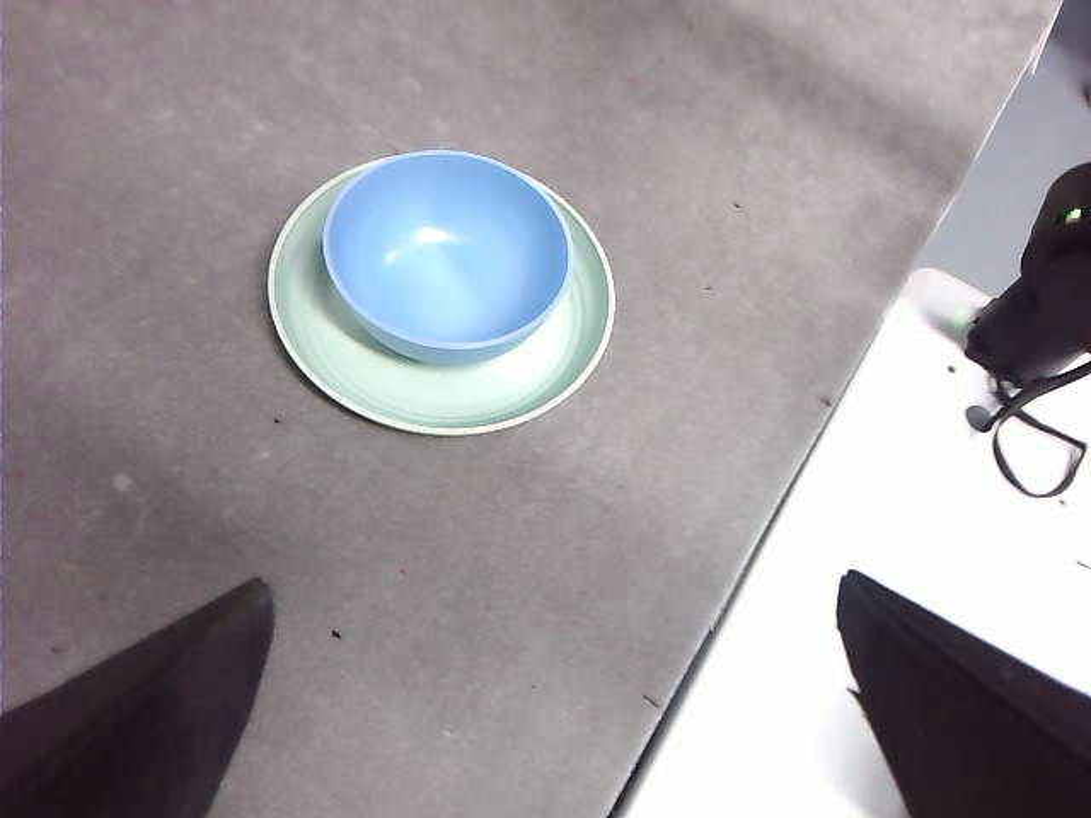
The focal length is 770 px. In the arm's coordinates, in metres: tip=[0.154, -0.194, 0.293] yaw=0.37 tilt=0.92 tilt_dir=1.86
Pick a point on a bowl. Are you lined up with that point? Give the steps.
Bowl: pixel (447, 254)
Spot straight below the gripper: (498, 796)
Offset right in the image ≈ -0.046 m
Offset up in the image ≈ 0.303 m
Image right, in the arm's axes = (cos(yaw), sin(yaw)) = (cos(0.37), sin(0.37)) = (0.932, 0.362)
Image up, in the arm's axes = (-sin(yaw), cos(yaw)) = (-0.362, 0.932)
Move = offset right × image right + offset up × image up = -0.046 × (0.932, 0.362) + 0.303 × (-0.362, 0.932) = (-0.153, 0.266) m
Goal = tip + move = (0.154, -0.194) + (-0.153, 0.266) = (0.001, 0.072) m
Length of the move = √((-0.153)² + 0.266²) = 0.307 m
Lined up (within 0.02 m)? 0.307 ≥ 0.02, so no
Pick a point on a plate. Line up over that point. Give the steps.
Plate: pixel (549, 362)
Spot straight below the gripper: (498, 796)
Offset right in the image ≈ 0.021 m
Offset up in the image ≈ 0.233 m
Image right, in the arm's axes = (cos(yaw), sin(yaw)) = (cos(0.37), sin(0.37)) = (0.932, 0.362)
Image up, in the arm's axes = (-sin(yaw), cos(yaw)) = (-0.362, 0.932)
Move = offset right × image right + offset up × image up = 0.021 × (0.932, 0.362) + 0.233 × (-0.362, 0.932) = (-0.065, 0.225) m
Goal = tip + move = (0.154, -0.194) + (-0.065, 0.225) = (0.089, 0.031) m
Length of the move = √((-0.065)² + 0.225²) = 0.234 m
Already lined up (within 0.02 m)? 0.234 ≥ 0.02, so no
